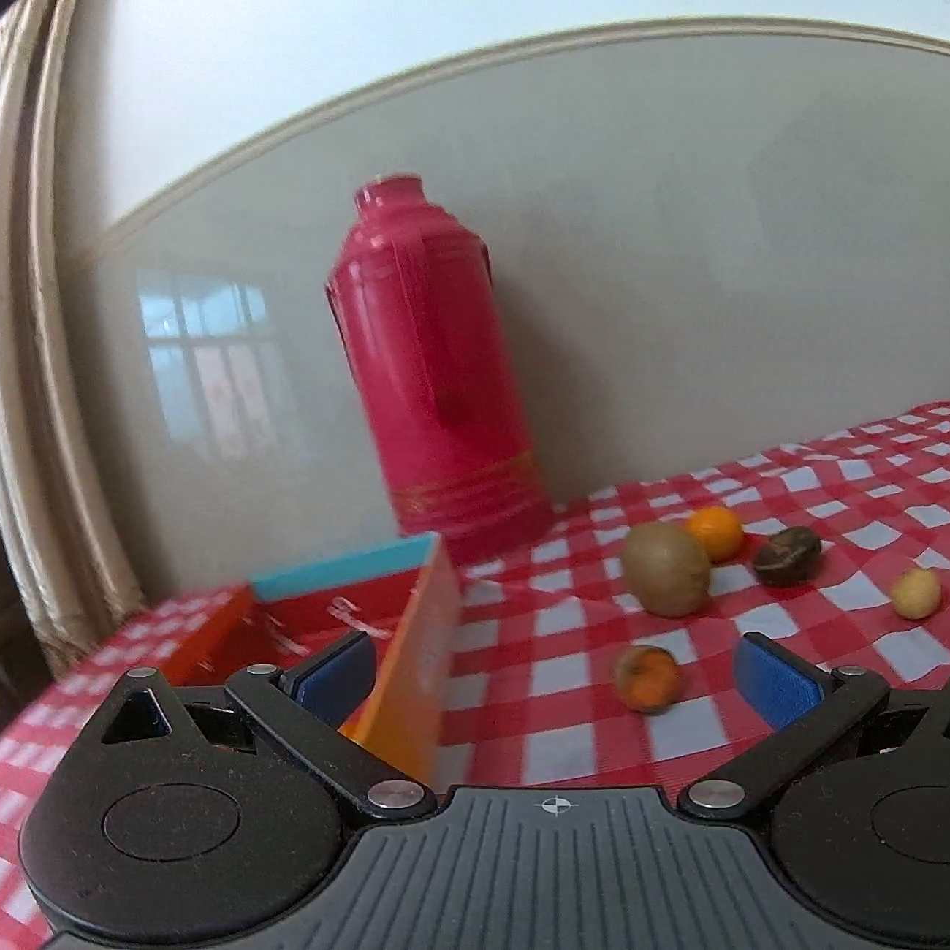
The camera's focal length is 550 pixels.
**Suppose someone pokes the orange at (717, 529) so it slides right in the picture; does it go away from the centre or toward the centre of the frame? Return JSON.**
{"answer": "away from the centre"}

**Suppose the picture is shown in a mirror. Does the kiwi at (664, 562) then appear on the left? Return JSON.**
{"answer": "yes"}

**To centre the kiwi by extending the frame, which side should I extend, left or right? Return JSON.**
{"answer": "right"}

**Which side should I shove the orange at (717, 529) from, left or right, so it slides out of the frame across the more distant side edge? Return JSON.**
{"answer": "right"}

